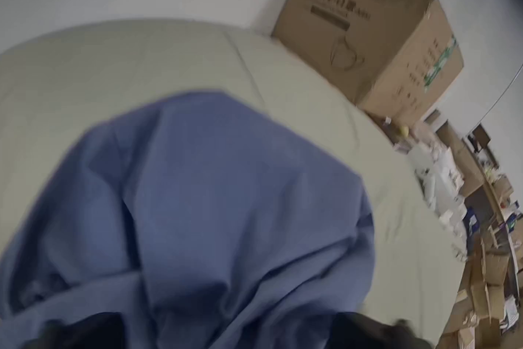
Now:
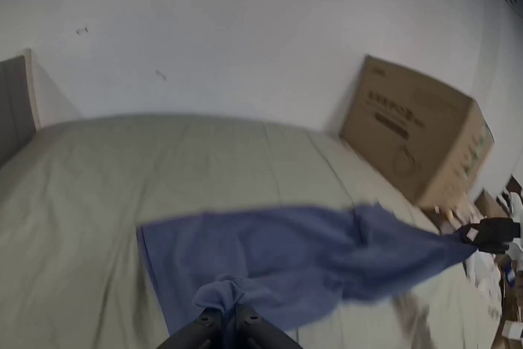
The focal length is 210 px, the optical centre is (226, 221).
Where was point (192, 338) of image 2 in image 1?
on the gripper
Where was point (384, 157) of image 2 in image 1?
[320, 52]
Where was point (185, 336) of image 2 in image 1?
on the gripper
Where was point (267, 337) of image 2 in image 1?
on the gripper
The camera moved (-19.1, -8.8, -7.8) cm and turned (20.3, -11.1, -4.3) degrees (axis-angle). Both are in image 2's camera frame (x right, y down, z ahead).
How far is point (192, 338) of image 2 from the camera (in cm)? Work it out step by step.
Same point in image 1: it moves with the camera, so can't triangulate
Depth by eye ≈ 7.6 cm
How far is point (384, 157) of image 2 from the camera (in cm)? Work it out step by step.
Same point in image 1: (320, 52)
Lens distortion: too large to triangulate
Depth by eye ≈ 71.4 cm
